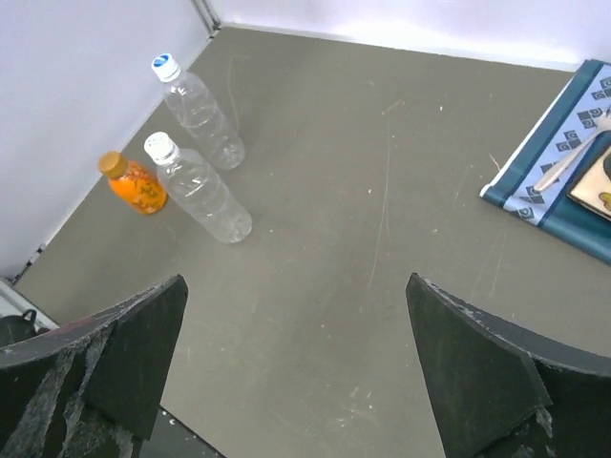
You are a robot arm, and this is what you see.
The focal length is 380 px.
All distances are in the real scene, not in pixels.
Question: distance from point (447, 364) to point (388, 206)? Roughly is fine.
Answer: 45 cm

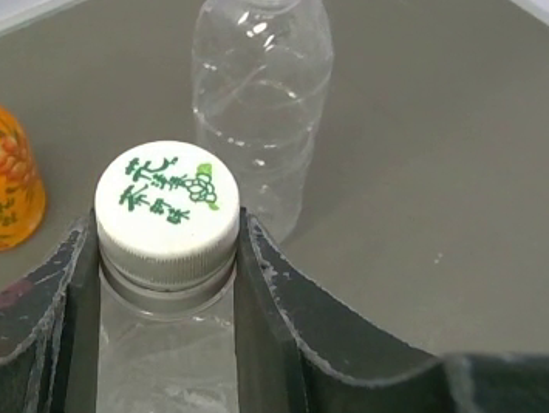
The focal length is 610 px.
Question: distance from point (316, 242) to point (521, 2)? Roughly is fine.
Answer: 33 cm

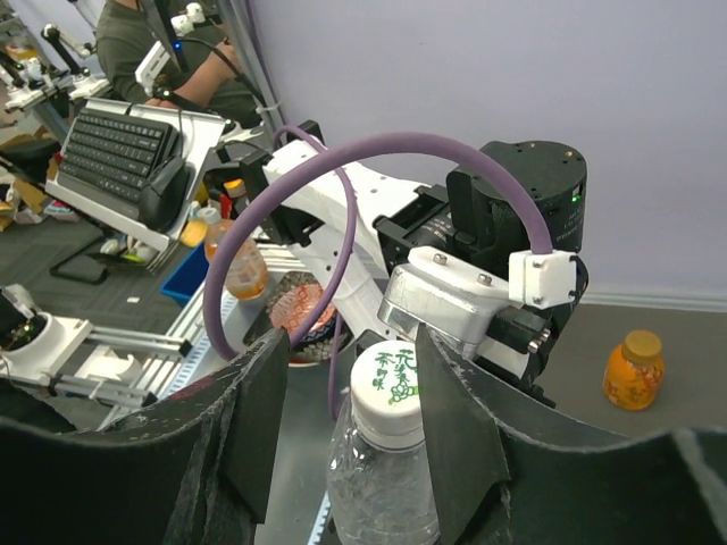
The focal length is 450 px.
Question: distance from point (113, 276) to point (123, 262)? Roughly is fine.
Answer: 12 cm

